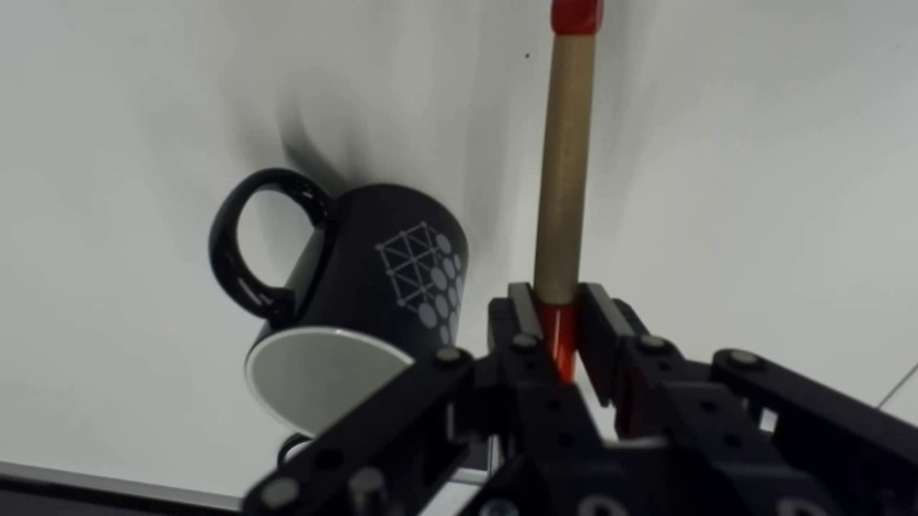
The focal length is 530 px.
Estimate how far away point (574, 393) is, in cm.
10.1
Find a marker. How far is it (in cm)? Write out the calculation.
Position in the image: (564, 171)
Edge pixels: (540, 188), (584, 191)
Span in the image = √((584 - 540)² + (191 - 188)²) = 44 px
Real span ≈ 1.3 cm
Distance = focal length · real span / span in the image = 530 · 1.3 / 44 = 15.7 cm
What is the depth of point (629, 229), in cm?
26.0
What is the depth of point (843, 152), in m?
0.221
